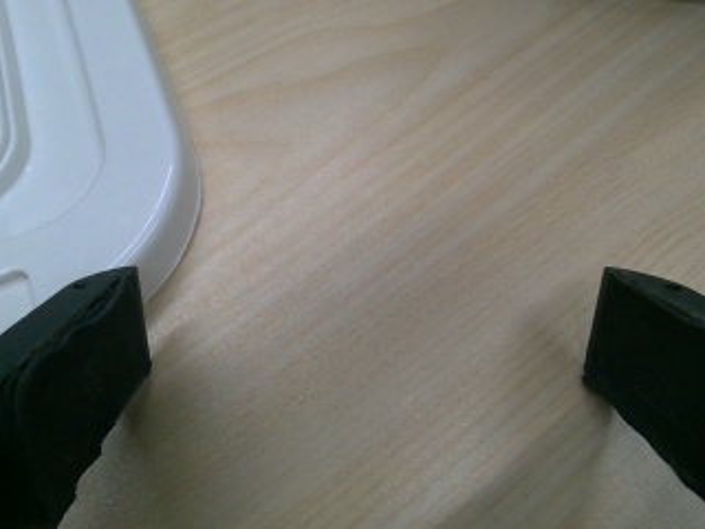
Prompt: is the spot at column 318, row 27 closer than 20 centimeters to the camera
[1] No
[2] Yes
Response: [2] Yes

Prompt: Out of the spot at column 523, row 197 and the spot at column 587, row 455, which one is the farther away?
[1] the spot at column 523, row 197
[2] the spot at column 587, row 455
Response: [1] the spot at column 523, row 197

Prompt: how far away is the spot at column 239, row 316 from the camera in this shot
[1] 22.5 centimeters
[2] 10.3 centimeters
[3] 4.8 centimeters
Response: [2] 10.3 centimeters

Prompt: Distance from the spot at column 239, row 316 to the spot at column 203, row 415?
[1] 3.9 centimeters
[2] 2.2 centimeters
Response: [2] 2.2 centimeters

Prompt: Find the depth of the spot at column 670, row 181.
[1] 6.9 centimeters
[2] 41.7 centimeters
[3] 12.6 centimeters
[4] 22.9 centimeters
Response: [3] 12.6 centimeters

Prompt: Depth of the spot at column 651, row 391 from the viewer?
[1] 4.9 centimeters
[2] 7.6 centimeters
[3] 11.7 centimeters
[4] 3.2 centimeters
Response: [2] 7.6 centimeters

Prompt: Depth reading at the spot at column 203, row 415?
[1] 9.4 centimeters
[2] 18.4 centimeters
Response: [1] 9.4 centimeters

Prompt: Based on this photo, what's the distance between the spot at column 523, row 197 and the spot at column 670, row 181?
[1] 1.7 centimeters
[2] 2.6 centimeters
[3] 1.2 centimeters
[4] 3.9 centimeters
Response: [4] 3.9 centimeters

